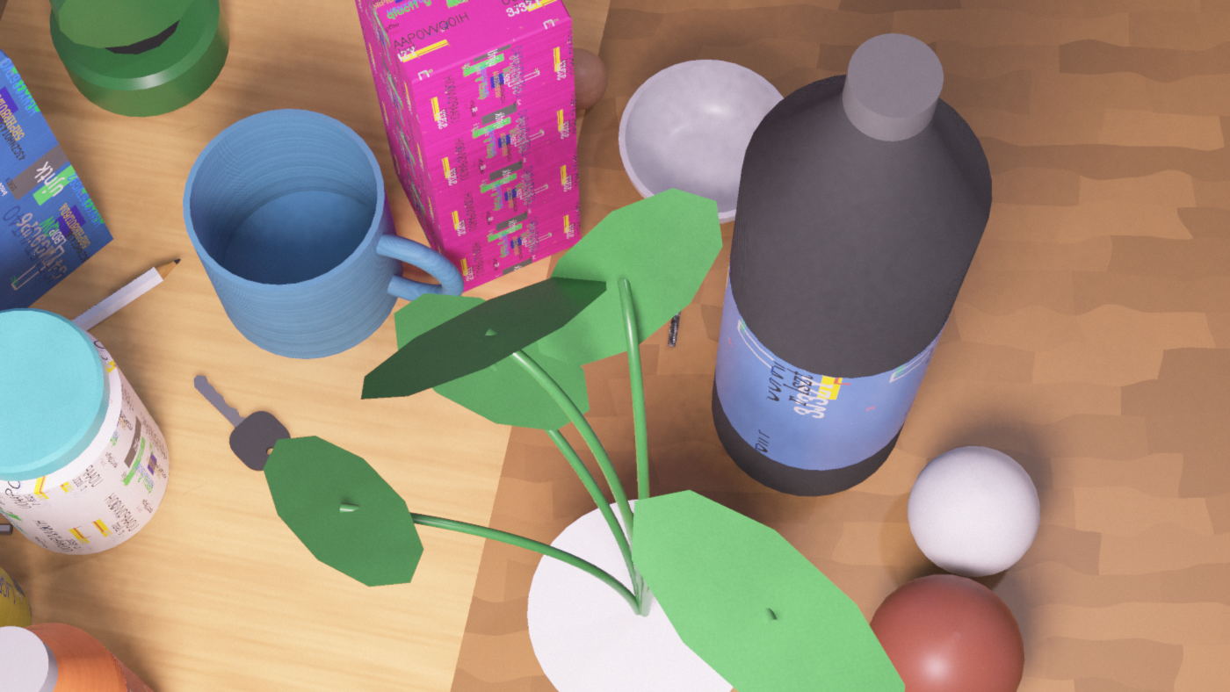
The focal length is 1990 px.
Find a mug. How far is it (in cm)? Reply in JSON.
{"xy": [299, 229], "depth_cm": 94.2}
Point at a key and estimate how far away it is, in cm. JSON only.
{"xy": [246, 430], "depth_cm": 90.7}
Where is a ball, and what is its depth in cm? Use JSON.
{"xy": [950, 637], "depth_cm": 80.8}
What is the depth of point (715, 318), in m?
0.93
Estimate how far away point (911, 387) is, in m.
0.80
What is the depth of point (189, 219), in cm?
85.9
